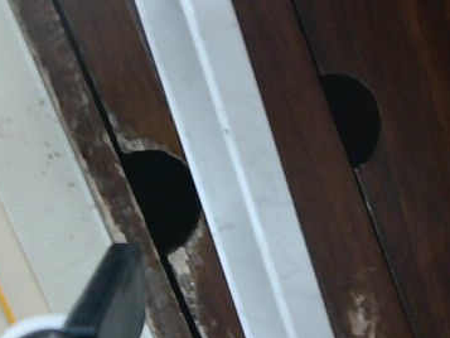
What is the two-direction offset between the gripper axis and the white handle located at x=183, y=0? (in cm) 4.0 centimetres left, then 6.3 centimetres up.
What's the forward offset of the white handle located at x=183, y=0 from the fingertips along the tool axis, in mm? 30 millimetres.
